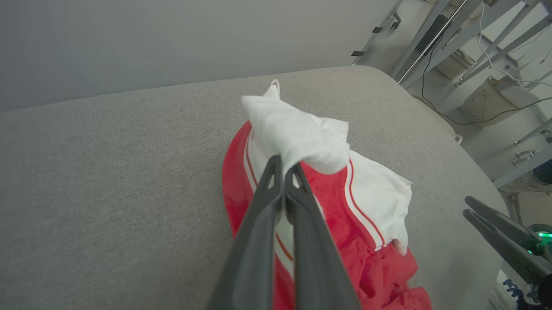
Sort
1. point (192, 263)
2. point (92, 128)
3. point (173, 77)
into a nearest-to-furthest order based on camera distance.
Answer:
point (192, 263) < point (92, 128) < point (173, 77)

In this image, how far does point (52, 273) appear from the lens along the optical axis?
0.467ft

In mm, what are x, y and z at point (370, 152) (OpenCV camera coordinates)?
(168, 9, 367)

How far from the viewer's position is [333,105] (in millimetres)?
414

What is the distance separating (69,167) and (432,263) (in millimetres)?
455

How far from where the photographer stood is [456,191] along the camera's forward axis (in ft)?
1.367

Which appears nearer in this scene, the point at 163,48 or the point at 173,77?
the point at 163,48

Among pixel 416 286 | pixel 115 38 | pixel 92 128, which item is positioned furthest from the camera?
pixel 115 38

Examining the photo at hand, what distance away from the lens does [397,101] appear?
554mm

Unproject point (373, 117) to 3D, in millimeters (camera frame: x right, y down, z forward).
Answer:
(211, -64, 446)

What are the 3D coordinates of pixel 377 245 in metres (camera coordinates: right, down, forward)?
(0.109, 0.104, 0.219)

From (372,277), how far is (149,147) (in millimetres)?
265

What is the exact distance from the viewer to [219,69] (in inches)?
21.58

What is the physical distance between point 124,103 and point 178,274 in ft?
0.681

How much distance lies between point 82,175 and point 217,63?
42.1 centimetres

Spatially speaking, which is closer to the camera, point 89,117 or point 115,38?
point 89,117

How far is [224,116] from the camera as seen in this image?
0.292 meters

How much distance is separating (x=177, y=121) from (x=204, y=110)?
0.040 m

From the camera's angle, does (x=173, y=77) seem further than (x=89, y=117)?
Yes

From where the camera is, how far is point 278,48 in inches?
22.71

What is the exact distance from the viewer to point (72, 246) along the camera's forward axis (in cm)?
15.5

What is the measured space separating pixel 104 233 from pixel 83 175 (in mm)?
60

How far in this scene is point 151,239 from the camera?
178 mm
